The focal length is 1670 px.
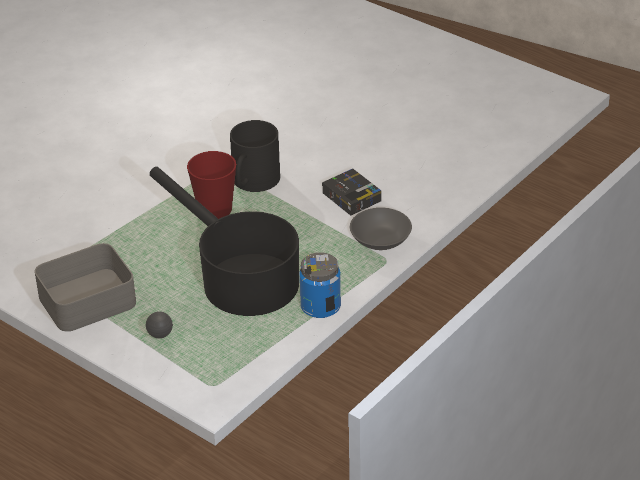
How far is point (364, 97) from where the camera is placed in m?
3.344

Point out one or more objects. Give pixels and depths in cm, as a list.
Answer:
- pot [243, 253]: 295.6 cm
- mug [255, 155]: 305.4 cm

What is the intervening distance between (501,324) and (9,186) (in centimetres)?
104.7

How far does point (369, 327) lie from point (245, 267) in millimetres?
1325

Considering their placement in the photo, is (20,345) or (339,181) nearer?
(339,181)

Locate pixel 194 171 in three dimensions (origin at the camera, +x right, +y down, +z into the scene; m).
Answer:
(-0.228, -0.124, 3.035)

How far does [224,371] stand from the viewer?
2.730m

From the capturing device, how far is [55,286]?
9.522 feet

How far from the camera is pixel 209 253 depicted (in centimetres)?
290.1

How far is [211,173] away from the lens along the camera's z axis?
306.0 centimetres

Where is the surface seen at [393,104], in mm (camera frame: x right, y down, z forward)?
(146, -269, 3322)

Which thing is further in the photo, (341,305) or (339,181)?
(339,181)

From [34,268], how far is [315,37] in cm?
89.6

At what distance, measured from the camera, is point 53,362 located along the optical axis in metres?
4.143

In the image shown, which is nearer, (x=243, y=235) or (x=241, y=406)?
(x=241, y=406)

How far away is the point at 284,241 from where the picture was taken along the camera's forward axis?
2911 mm

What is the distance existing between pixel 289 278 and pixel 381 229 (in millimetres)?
255

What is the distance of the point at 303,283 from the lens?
278.9 centimetres
